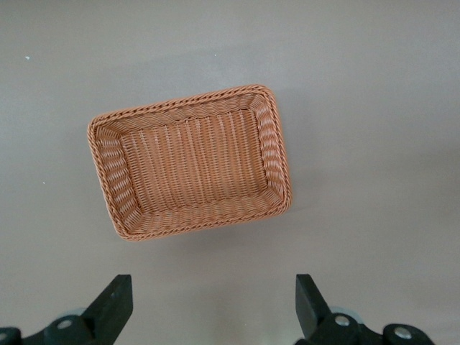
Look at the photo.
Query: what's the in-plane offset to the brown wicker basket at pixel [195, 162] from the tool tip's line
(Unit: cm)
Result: left 6.3 cm and up 5.4 cm
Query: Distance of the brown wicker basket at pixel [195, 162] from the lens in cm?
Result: about 56.0 cm
